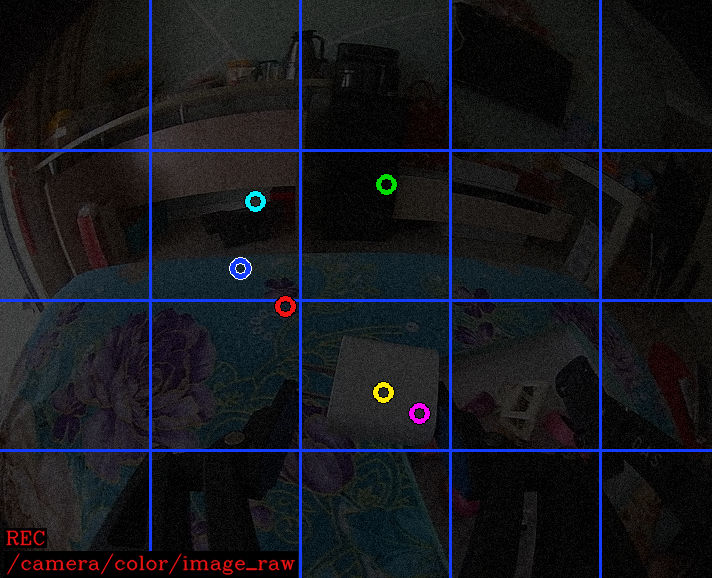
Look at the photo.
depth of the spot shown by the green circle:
112.5 cm.
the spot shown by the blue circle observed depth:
34.2 cm.
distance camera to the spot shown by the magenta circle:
9.2 cm.
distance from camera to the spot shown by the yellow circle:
9.7 cm.
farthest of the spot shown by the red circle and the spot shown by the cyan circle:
The spot shown by the cyan circle.
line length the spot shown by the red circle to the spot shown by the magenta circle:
23.8 cm.
